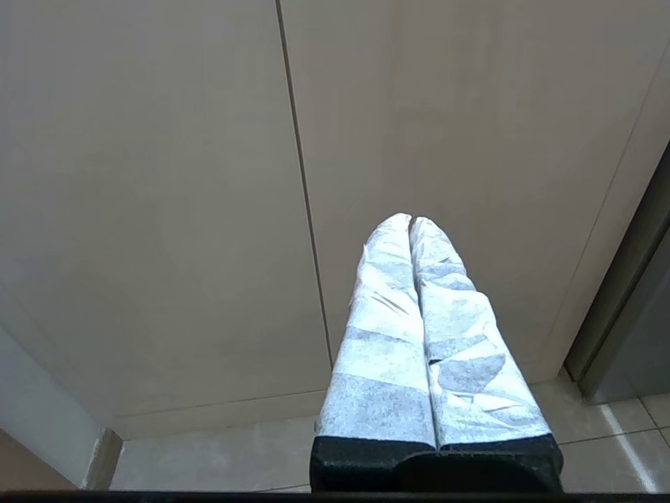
point 291,134 or point 81,464 nearer to camera point 291,134
In this picture, how far from the camera is point 643,169? Use mm. Just the number. 630
Give me the range from the camera to point 329,124. Use mm. Just the number. 556
What's the depth to point 220,73? Use mm. Just the number. 507
Let me know the depth of point 485,191. Use mm. Just the number. 637
Give the depth of point 52,137 relative to the camera. Use mm. Just the number. 546
